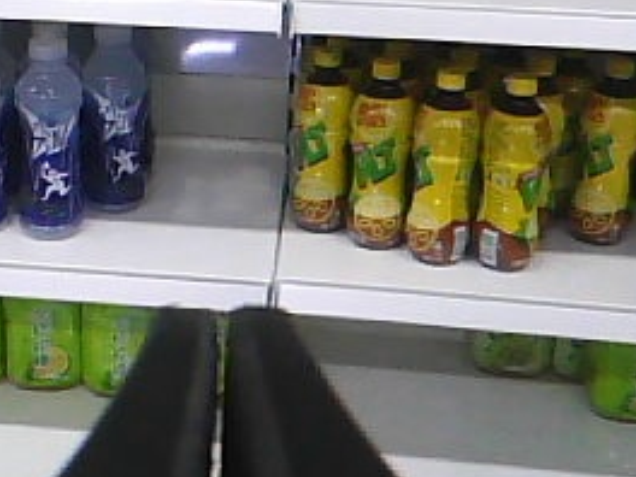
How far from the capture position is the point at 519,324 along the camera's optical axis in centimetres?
120.2

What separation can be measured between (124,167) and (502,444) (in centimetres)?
52.9

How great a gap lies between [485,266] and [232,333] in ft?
3.781

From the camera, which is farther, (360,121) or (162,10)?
(360,121)

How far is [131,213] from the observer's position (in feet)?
4.349

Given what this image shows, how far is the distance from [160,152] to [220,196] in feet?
0.451

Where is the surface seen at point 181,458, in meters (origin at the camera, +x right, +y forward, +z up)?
(-0.010, 0.089, -0.016)

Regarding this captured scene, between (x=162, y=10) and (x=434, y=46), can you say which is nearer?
(x=162, y=10)

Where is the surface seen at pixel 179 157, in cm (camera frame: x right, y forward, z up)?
(-17.2, 146.7, 9.8)

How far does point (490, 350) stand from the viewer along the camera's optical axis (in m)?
1.506

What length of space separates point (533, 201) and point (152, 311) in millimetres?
453

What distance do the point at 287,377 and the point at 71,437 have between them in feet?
4.360

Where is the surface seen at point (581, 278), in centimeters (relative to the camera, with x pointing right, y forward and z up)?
(26.4, 124.9, -3.8)

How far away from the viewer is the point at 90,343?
4.654 ft

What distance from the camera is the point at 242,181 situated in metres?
1.419

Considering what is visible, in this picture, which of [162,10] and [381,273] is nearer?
[162,10]

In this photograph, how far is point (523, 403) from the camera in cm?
148.0

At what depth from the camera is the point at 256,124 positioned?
1.508 metres

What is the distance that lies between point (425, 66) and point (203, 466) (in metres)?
1.156

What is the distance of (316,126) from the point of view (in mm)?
1252

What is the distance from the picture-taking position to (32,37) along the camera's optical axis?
3.918ft
